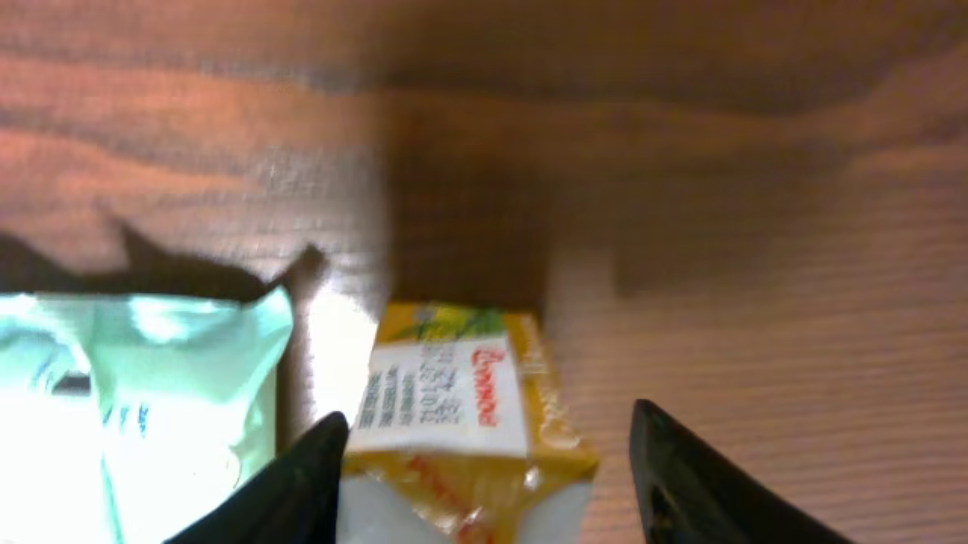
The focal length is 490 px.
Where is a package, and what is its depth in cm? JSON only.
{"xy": [472, 463], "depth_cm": 6.9}
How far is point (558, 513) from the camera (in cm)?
6.9
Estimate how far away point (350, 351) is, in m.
0.121
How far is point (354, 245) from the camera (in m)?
0.114
